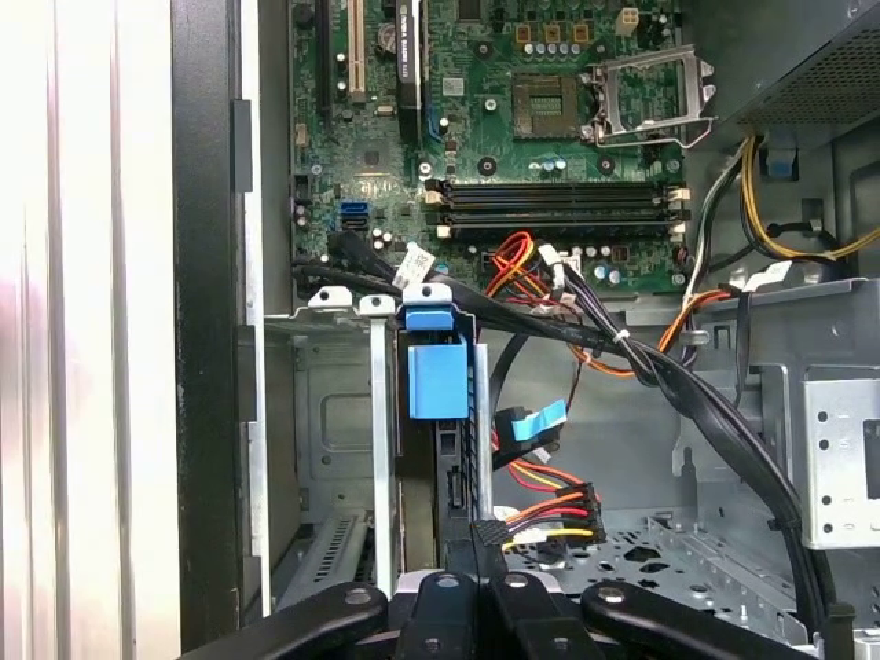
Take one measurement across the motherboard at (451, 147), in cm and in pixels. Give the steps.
True size ≈ 24.2 cm
Edges: (293, 147), (681, 147)
Apparent size = 681 - 293 = 388 px
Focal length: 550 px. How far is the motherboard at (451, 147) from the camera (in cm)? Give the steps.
Depth = focal length × true size / apparent size = 550 × 24.2 / 388 = 34.3 cm
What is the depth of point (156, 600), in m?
0.341
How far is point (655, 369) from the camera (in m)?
0.277
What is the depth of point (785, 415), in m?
0.255
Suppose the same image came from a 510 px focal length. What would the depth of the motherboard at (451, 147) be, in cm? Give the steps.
Depth = focal length × true size / apparent size = 510 × 24.2 / 388 = 31.8 cm
